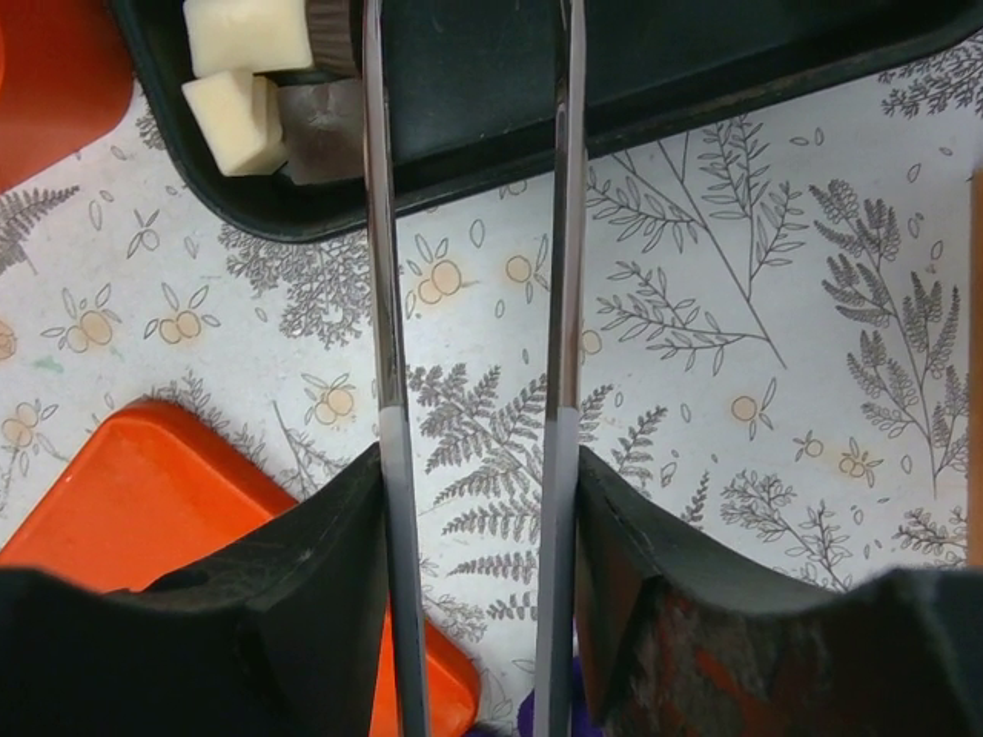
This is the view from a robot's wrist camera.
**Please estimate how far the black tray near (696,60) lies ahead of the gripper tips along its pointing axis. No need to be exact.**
11 cm

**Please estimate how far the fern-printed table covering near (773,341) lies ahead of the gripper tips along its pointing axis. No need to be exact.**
6 cm

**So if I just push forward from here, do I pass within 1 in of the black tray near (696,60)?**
no

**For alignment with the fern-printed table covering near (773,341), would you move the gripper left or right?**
right

